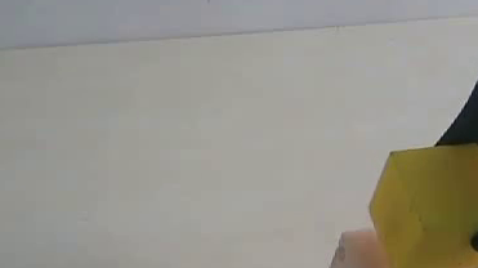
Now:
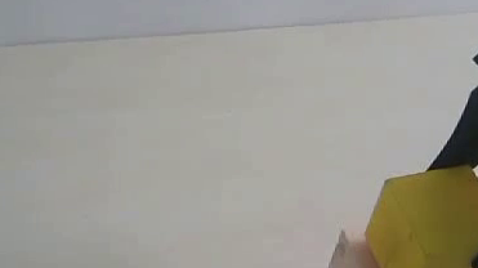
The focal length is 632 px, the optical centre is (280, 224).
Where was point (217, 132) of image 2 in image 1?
[216, 135]
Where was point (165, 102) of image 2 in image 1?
[165, 105]
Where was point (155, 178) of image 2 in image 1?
[154, 181]
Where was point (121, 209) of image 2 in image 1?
[121, 212]
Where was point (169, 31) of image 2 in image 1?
[169, 35]
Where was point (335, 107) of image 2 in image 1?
[335, 110]
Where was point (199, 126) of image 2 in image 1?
[198, 130]
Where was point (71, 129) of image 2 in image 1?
[71, 132]
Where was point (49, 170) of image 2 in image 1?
[49, 173]
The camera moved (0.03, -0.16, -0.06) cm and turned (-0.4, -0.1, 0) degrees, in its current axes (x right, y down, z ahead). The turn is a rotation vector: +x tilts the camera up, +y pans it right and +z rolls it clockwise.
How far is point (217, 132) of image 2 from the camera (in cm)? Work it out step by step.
Match in image 1: (216, 135)
Lens distortion: small
Without the rotation = (216, 135) rotated by (0.4, 0.1, 0) degrees = (217, 131)
Disparity in y = 131 - 132 = -1 px, too small to triangulate
Estimated depth ≈ 59.8 cm
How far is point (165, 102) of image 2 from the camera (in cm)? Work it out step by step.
Match in image 1: (165, 105)
Lens distortion: small
Without the rotation = (165, 105) rotated by (0.4, 0.1, 0) degrees = (166, 100)
Disparity in y = 100 - 102 = -2 px, too small to triangulate
Estimated depth ≈ 61.3 cm
